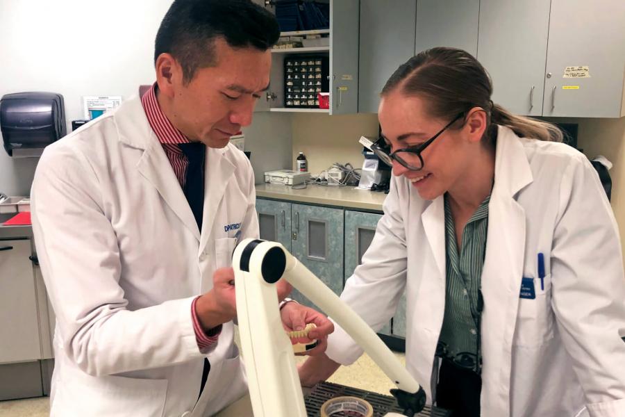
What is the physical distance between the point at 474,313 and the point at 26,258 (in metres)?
2.26

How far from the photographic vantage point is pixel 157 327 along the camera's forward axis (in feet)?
3.22

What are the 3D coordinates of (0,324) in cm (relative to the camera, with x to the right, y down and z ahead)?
(-155, 58, 273)

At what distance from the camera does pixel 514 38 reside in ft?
9.75

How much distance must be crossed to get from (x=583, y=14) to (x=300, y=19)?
1.67m

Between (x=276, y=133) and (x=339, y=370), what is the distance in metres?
1.80

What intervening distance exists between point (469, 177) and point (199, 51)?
27.8 inches

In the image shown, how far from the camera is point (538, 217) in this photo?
1.26 m

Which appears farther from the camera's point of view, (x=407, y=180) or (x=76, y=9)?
(x=76, y=9)

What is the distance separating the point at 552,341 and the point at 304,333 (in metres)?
0.72

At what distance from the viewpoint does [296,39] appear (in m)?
3.63

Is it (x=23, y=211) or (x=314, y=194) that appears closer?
(x=23, y=211)

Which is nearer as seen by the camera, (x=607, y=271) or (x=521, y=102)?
(x=607, y=271)

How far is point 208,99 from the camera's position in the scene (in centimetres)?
111

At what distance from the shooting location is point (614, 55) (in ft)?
9.02

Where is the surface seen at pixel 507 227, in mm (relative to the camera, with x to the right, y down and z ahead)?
(452, 44, 1277)

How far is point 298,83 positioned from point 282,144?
557mm

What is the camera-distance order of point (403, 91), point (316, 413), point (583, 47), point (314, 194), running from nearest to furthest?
point (316, 413) → point (403, 91) → point (583, 47) → point (314, 194)

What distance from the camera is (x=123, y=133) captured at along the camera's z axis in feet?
3.84

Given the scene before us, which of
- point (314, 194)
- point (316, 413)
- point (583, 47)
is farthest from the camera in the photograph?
point (314, 194)

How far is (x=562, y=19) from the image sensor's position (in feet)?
9.30

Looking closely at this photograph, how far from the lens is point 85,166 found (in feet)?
3.54

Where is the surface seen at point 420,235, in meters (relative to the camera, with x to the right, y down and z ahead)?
(0.28, 0.07, 1.43)
